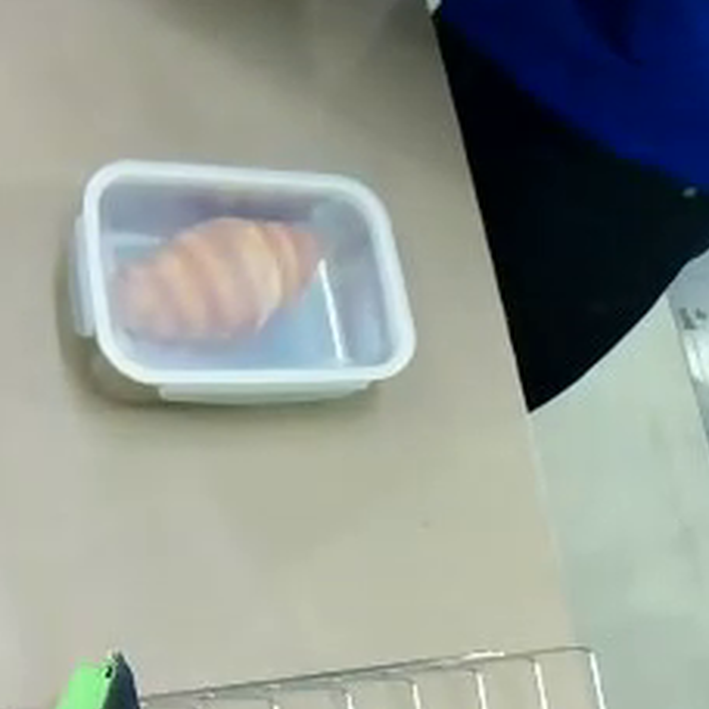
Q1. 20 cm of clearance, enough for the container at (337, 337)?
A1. Yes

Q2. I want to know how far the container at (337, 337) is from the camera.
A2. About 693 mm

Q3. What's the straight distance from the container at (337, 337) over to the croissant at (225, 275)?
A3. About 91 mm

